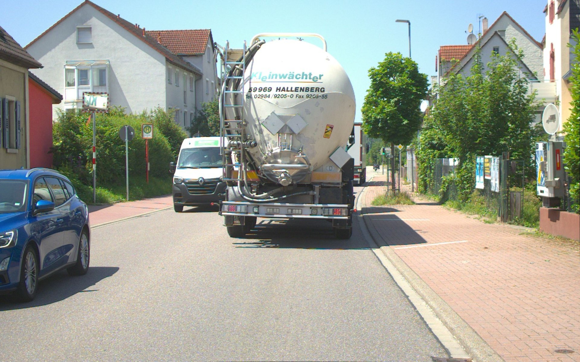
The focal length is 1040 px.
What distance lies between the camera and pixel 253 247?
18.7 metres

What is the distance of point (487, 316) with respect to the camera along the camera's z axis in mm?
10271

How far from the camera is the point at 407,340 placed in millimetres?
9008

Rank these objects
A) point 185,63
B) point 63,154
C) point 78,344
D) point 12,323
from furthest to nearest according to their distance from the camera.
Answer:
1. point 185,63
2. point 63,154
3. point 12,323
4. point 78,344

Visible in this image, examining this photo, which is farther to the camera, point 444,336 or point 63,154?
point 63,154

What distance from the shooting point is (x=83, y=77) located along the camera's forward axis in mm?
69629

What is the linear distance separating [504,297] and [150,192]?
30468 millimetres

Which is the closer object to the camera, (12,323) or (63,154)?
(12,323)

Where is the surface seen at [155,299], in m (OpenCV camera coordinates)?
(-1.50, 1.37, 11.68)

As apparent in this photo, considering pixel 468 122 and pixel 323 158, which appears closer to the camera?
pixel 323 158

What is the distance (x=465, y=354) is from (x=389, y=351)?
632 mm

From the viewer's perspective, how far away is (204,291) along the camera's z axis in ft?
40.4

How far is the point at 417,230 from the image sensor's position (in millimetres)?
23516

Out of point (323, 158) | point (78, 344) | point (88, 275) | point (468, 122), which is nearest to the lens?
point (78, 344)

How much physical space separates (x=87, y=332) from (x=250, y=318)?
5.72 feet

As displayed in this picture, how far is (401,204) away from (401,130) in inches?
97.3

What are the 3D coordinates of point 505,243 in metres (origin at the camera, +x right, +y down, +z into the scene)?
(3.93, 1.19, 18.69)

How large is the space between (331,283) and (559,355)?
5401 mm

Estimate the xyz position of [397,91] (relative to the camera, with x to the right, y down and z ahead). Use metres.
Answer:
(3.70, -2.88, 34.83)

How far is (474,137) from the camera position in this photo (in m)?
30.1

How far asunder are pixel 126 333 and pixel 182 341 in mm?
760

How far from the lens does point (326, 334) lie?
9324 mm

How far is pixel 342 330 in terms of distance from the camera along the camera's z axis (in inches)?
381
